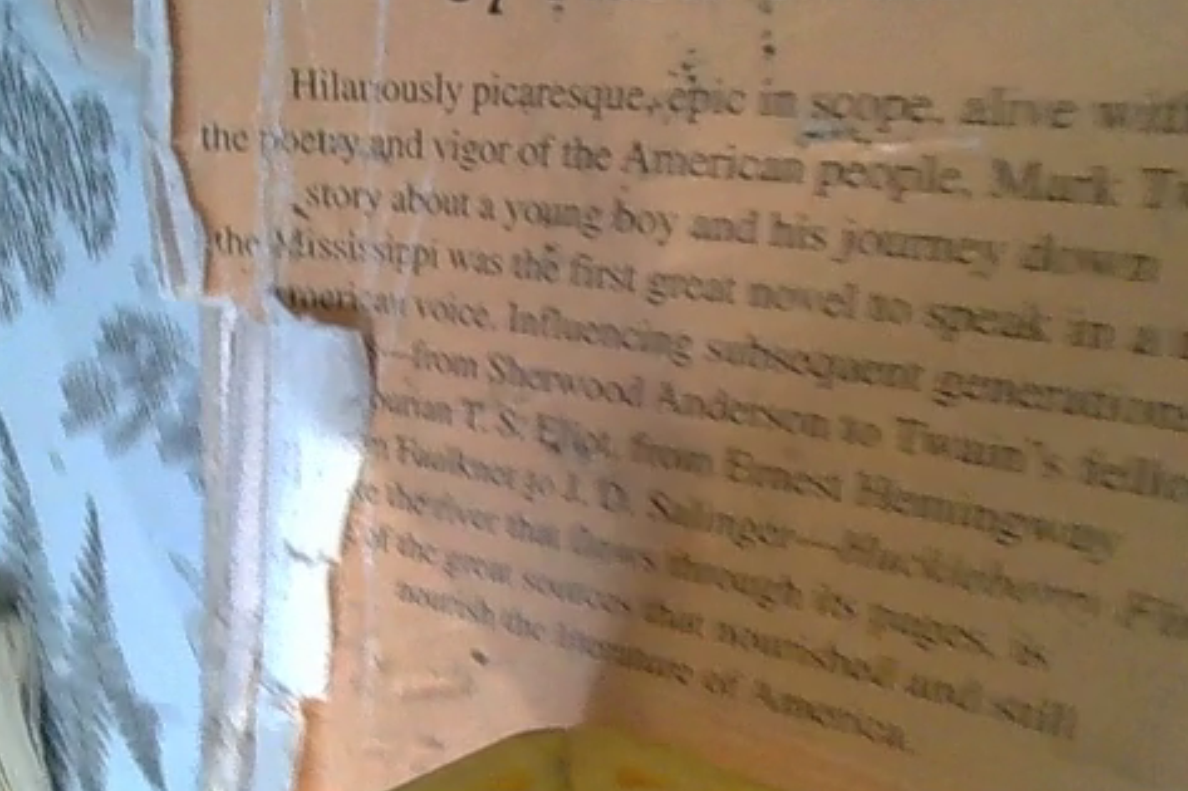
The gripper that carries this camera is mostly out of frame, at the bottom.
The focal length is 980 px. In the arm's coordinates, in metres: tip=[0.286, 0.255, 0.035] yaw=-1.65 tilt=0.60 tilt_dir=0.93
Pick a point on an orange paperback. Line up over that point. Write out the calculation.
Orange paperback: pixel (752, 302)
Where the gripper would land: (618, 729)
Offset right in the picture ≈ 0.014 m
Offset up in the picture ≈ 0.045 m
Picture right, in the arm's axes = (cos(yaw), sin(yaw)) = (cos(-1.65), sin(-1.65)) = (-0.079, -0.997)
Picture up, in the arm's axes = (-sin(yaw), cos(yaw)) = (0.997, -0.079)
Move = offset right × picture right + offset up × picture up = 0.014 × (-0.079, -0.997) + 0.045 × (0.997, -0.079) = (0.044, -0.018) m
New position = tip + move = (0.286, 0.255) + (0.044, -0.018) = (0.330, 0.237) m
Distance to move = √(0.044² + (-0.018)²) = 0.048 m
Already lined up (within 0.02 m)? 0.048 ≥ 0.02, so no
